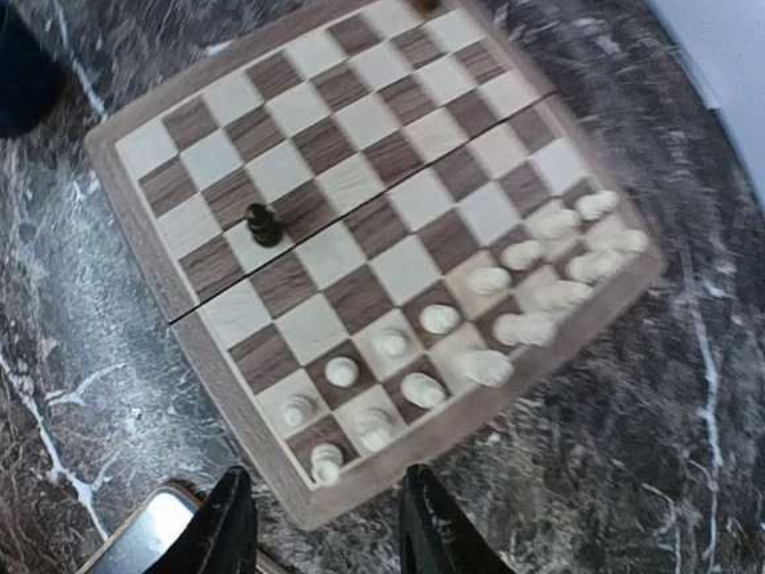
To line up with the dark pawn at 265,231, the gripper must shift left.
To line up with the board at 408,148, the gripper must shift right.
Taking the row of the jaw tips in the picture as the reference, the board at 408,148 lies above it.
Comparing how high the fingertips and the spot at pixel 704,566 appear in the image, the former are higher.
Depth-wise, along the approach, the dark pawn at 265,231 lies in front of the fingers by 161 millimeters.
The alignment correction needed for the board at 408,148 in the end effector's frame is 48 millimeters right and 31 millimeters up.
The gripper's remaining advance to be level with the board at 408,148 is 204 millimeters.
